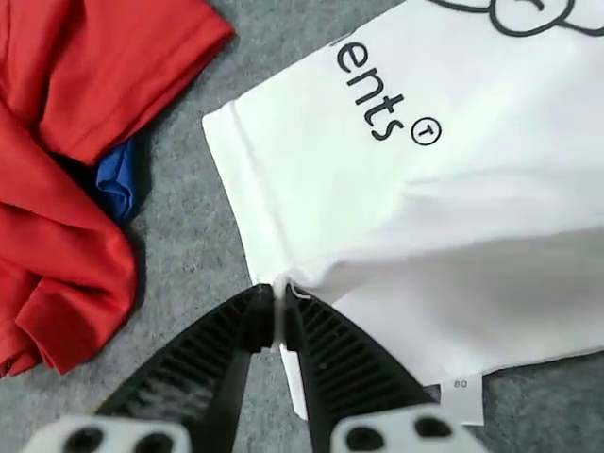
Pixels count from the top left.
(1) What depth would a depth sensor at the camera report for pixel 36,193? Roughly is fine.
Solution: 204 millimeters
(2) Distance from camera to pixel 196,370: does it exceed 200 millimeters? True or false?
Solution: false
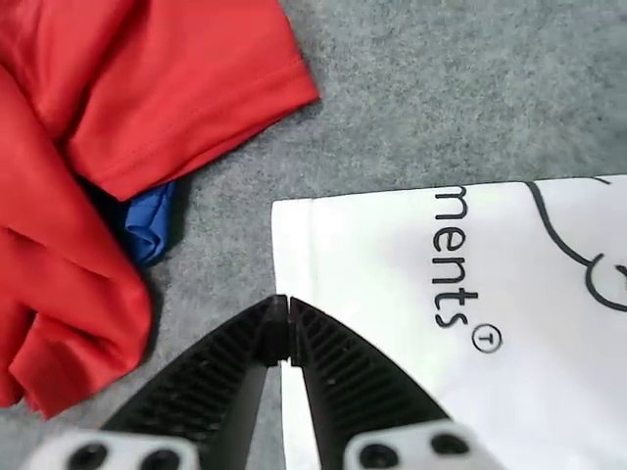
(3) What depth would a depth sensor at the camera report for pixel 571,74? Roughly is fine.
Solution: 185 millimeters
(4) Distance from camera to pixel 514,42: does it exceed 90 millimeters? True or false?
Solution: true
